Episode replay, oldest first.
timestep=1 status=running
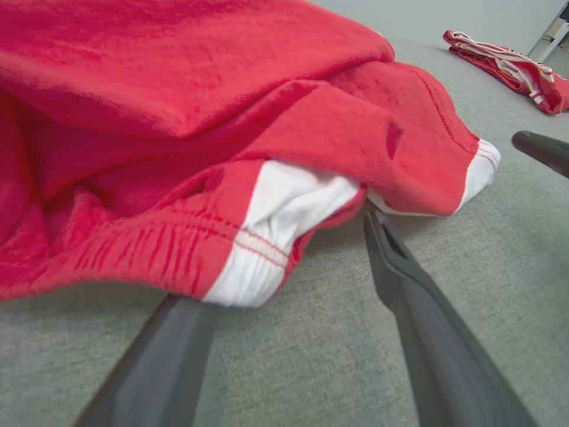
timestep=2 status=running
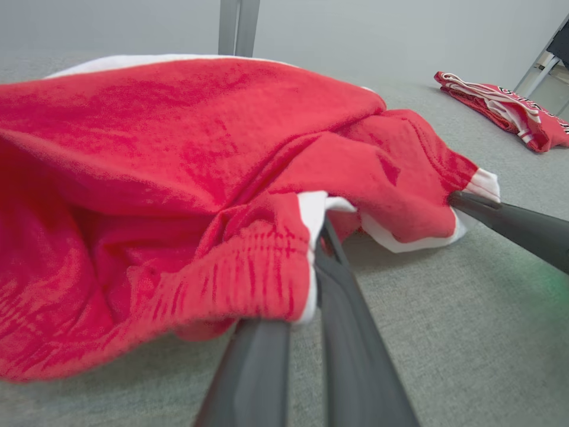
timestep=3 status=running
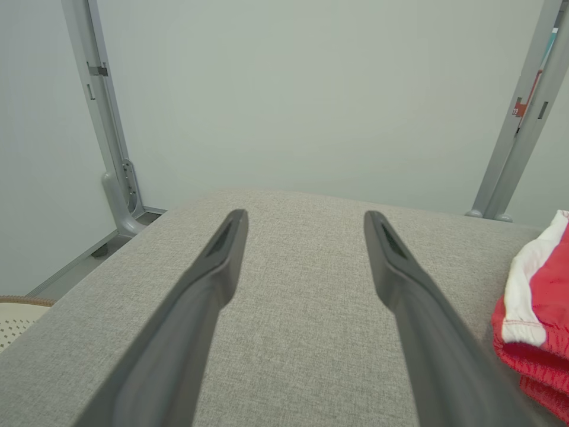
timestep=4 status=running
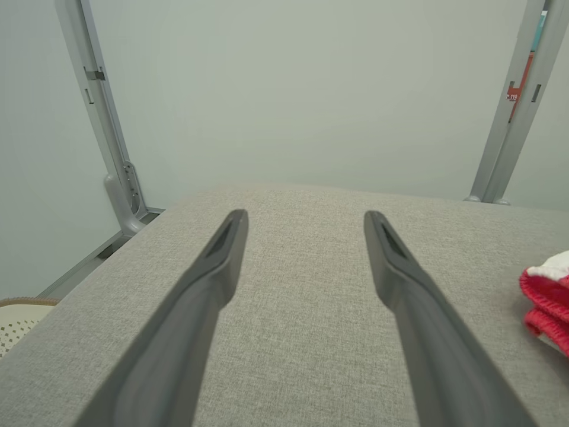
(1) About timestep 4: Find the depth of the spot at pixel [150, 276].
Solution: 0.294 m.
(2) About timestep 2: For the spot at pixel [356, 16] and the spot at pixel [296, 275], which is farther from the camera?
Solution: The spot at pixel [356, 16].
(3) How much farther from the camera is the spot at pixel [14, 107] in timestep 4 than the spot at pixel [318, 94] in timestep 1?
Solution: 0.437 m.
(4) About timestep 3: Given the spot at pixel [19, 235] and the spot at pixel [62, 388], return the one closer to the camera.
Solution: The spot at pixel [62, 388].
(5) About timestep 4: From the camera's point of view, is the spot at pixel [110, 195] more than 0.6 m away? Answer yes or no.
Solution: Yes.
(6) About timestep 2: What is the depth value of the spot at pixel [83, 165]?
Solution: 0.094 m.
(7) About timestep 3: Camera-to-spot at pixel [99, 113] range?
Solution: 0.699 m.
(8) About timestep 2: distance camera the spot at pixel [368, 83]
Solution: 0.380 m.
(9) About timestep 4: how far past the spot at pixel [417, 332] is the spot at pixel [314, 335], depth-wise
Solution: 0.156 m.
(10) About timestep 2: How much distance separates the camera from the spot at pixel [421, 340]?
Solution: 0.144 m.
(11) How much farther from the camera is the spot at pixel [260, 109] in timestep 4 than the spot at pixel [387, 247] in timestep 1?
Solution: 0.614 m.
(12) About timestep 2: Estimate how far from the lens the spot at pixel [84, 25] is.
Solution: 0.491 m.
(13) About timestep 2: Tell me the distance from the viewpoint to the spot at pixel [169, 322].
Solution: 0.070 m.
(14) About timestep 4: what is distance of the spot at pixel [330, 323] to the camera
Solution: 0.230 m.
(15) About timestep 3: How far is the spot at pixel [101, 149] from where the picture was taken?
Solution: 0.728 m.
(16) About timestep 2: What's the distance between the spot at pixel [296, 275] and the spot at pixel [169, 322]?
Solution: 0.032 m.
